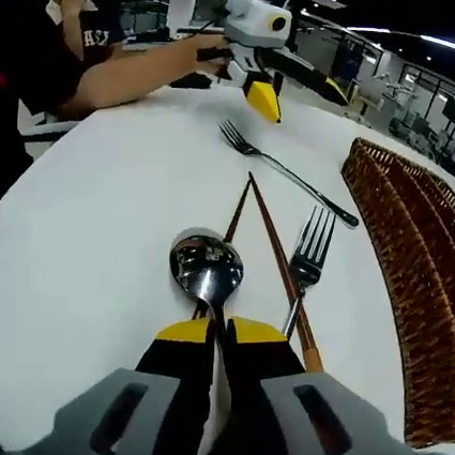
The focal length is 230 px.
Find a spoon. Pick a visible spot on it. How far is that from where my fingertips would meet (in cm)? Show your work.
Where the fingertips would meet: at (237, 308), depth ≈ 12.8 cm
Spoon: at (207, 267), depth ≈ 13.2 cm
Forward = object depth − fingertip depth = 13.2 − 12.8 = 0.4 cm
Right of the fingertips ≈ -1.8 cm
Down from the fingertips ≈ -2.5 cm
Total distance = √(forward² + right² + down²) = √(0.4² + (-1.8)² + (-2.5)²) = 3.1 cm
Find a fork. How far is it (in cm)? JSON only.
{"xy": [311, 248], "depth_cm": 17.2}
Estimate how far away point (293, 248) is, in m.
0.170
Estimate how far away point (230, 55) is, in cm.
22.5
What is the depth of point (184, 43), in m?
0.272
